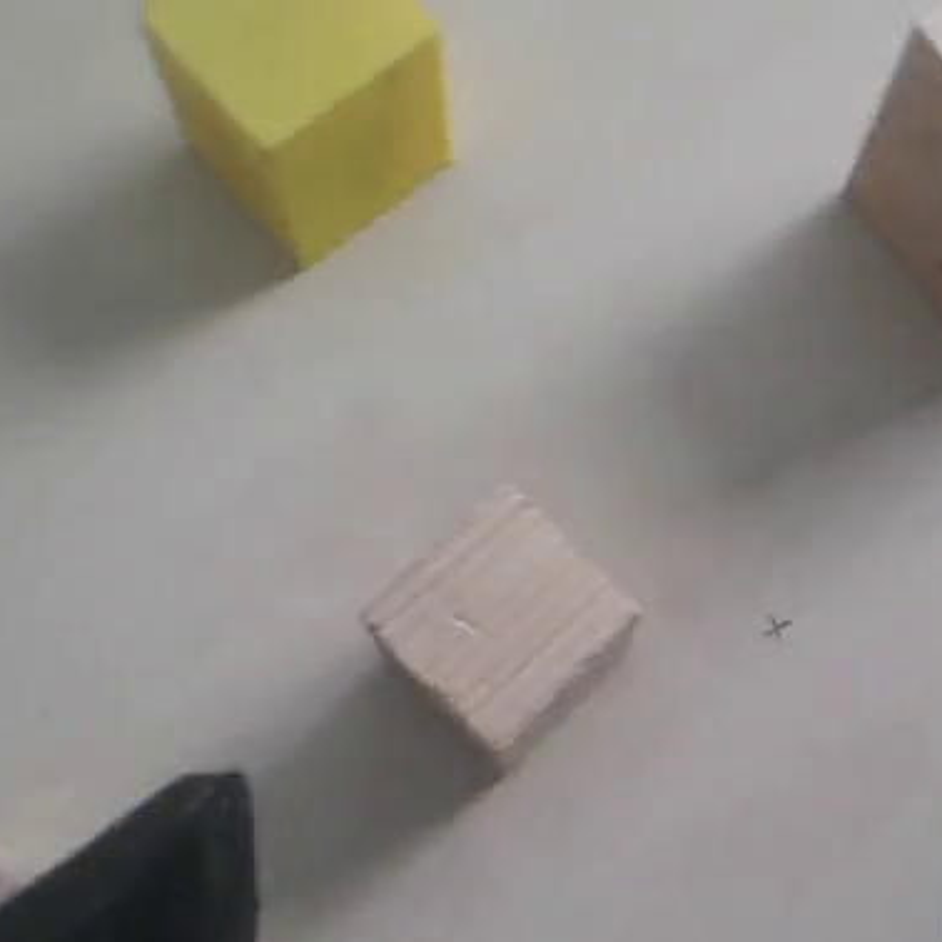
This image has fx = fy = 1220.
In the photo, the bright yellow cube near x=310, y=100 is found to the left of the gripper.
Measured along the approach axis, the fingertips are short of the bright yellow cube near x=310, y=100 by 24.6 cm.
